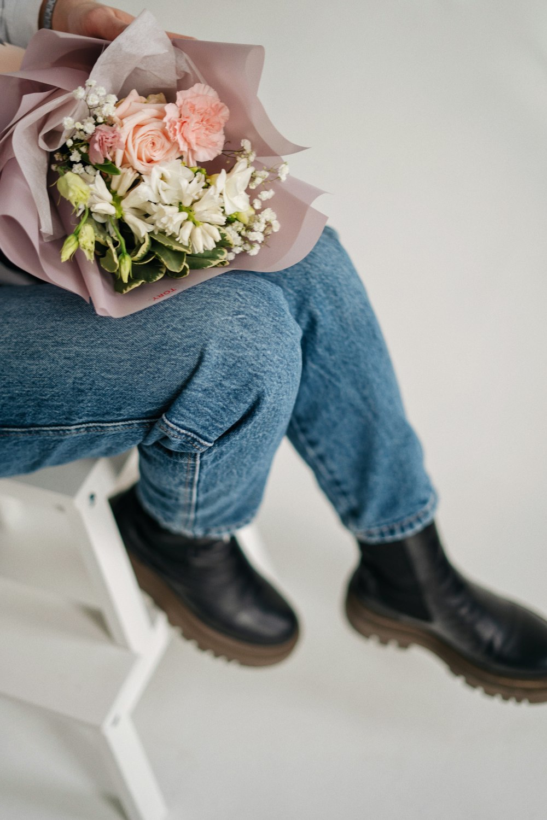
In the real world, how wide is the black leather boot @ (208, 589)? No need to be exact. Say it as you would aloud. twelve centimetres
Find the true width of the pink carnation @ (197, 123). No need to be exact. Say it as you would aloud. seven centimetres
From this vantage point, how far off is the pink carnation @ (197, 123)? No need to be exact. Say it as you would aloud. seventy centimetres
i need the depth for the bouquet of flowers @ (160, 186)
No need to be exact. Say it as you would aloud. sixty-nine centimetres
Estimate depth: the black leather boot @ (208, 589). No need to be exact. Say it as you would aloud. one hundred two centimetres
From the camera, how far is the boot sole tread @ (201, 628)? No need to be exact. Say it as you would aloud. one hundred four centimetres
